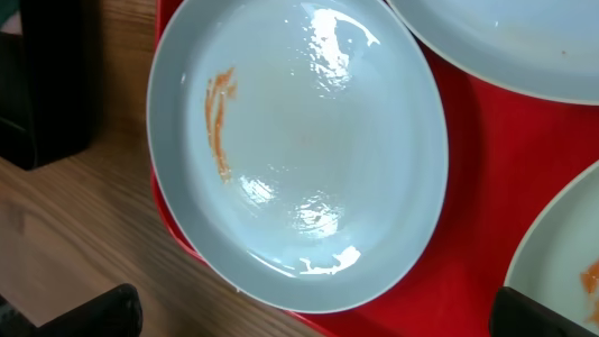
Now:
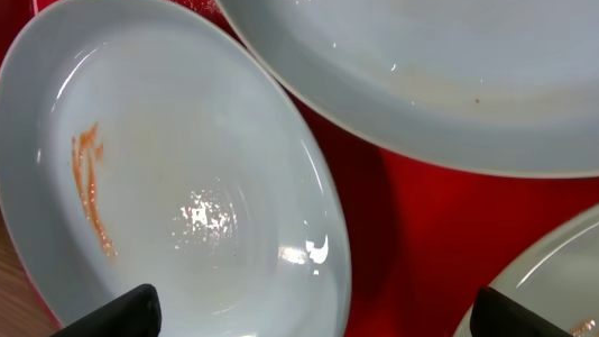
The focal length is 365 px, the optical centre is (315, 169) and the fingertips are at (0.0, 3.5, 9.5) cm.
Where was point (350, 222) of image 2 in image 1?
[450, 155]
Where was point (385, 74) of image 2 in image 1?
[489, 29]
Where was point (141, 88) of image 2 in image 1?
[278, 39]
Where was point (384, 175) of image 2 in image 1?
[473, 99]
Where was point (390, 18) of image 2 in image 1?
out of view
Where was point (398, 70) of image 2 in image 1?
[500, 25]
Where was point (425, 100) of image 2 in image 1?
[520, 49]
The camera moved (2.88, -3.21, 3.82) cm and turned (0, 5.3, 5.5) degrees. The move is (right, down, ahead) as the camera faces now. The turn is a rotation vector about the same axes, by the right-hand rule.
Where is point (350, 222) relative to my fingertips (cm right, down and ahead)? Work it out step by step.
In image 1: (450, 155)
Lens distortion: small
Without the rotation = (450, 155) rotated by (0, -5.3, -5.5) degrees = (411, 144)
Parallax in y = 144 − 222 = -78 px
Pixels from centre = 144 − 169 = -25 px
Depth = (focal length × move down − pixels from centre × move ahead) ÷ parallax = (365 × (-3.21) − (-25) × 3.82) ÷ (-78) = (-1171.65 − (-95.5)) ÷ (-78) = -1076.15 ÷ (-78) = 13.8 cm
Right of the camera = (x − centre x) × depth ÷ focal length = (350 − 315) × 13.8 ÷ 365 = 1.3 cm
Down from the camera = (y − centre y) × depth ÷ focal length = (222 − 169) × 13.8 ÷ 365 = 2.0 cm
Offset = (right, down, depth) − fingertips = (1.3, 2.0, 13.8) − (0.0, 3.5, 9.5) = (1.3, -1.5, 4.3) cm
Between the fingers? no
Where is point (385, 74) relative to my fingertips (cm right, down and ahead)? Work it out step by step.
In image 1: (489, 29)
Lens distortion: small
Without the rotation = (489, 29) rotated by (0, -5.3, -5.5) degrees = (436, 20)
Parallax in y = 20 − 74 = -54 px
Pixels from centre = 20 − 169 = -149 px
Depth = (focal length × move down − pixels from centre × move ahead) ÷ parallax = (365 × (-3.21) − (-149) × 3.82) ÷ (-54) = (-1171.65 − (-569.18)) ÷ (-54) = -602.47 ÷ (-54) = 11.2 cm
Right of the camera = (x − centre x) × depth ÷ focal length = (385 − 315) × 11.2 ÷ 365 = 2.1 cm
Down from the camera = (y − centre y) × depth ÷ focal length = (74 − 169) × 11.2 ÷ 365 = -2.9 cm
Offset = (right, down, depth) − fingertips = (2.1, -2.9, 11.2) − (0.0, 3.5, 9.5) = (2.1, -6.4, 1.7) cm
Between the fingers? no
